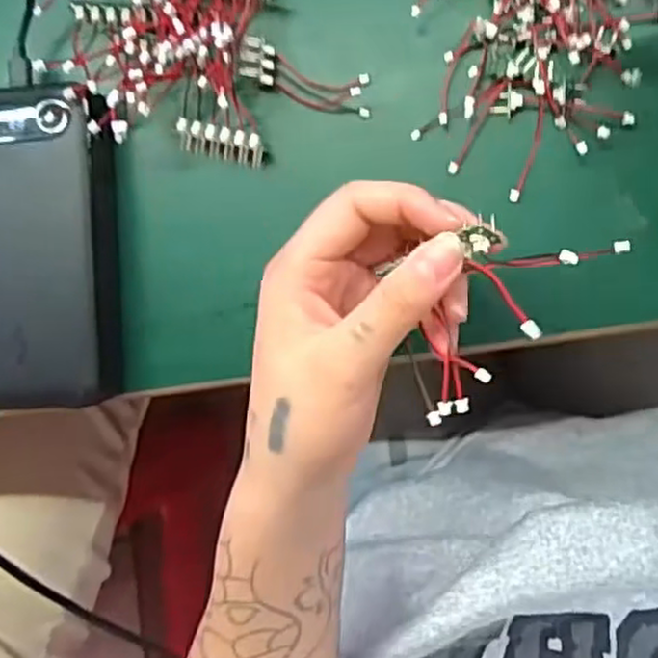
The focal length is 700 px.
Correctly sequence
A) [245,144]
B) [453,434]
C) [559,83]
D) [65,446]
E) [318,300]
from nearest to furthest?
[318,300] → [559,83] → [245,144] → [453,434] → [65,446]

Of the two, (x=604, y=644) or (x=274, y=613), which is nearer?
(x=604, y=644)

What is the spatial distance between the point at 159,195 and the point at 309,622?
225 mm

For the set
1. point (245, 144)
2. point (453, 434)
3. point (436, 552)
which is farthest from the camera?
point (453, 434)

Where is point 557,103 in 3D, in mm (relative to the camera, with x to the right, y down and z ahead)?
(109, -108, 317)

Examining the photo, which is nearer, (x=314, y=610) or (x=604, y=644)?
(x=604, y=644)

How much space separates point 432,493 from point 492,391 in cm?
9.4

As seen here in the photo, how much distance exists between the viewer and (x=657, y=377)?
458 mm

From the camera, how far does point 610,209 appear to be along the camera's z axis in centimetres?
31.6

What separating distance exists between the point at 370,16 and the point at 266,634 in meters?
0.295

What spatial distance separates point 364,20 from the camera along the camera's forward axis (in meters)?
0.349

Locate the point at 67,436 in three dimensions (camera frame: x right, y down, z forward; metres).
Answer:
(-0.205, 0.084, 0.609)

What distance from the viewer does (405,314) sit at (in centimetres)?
24.6

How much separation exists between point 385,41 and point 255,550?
24.5 centimetres

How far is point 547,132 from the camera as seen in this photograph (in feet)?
1.055

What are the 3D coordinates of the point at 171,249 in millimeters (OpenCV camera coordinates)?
(-83, -45, 395)

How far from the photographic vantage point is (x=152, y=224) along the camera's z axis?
386mm

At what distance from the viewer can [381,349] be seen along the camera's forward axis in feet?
0.816

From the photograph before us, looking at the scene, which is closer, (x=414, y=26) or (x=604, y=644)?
(x=604, y=644)

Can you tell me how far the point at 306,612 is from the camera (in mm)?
328

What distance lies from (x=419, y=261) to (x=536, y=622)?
6.35 inches

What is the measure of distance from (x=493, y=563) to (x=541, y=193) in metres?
0.187

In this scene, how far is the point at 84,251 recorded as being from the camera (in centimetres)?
35.3
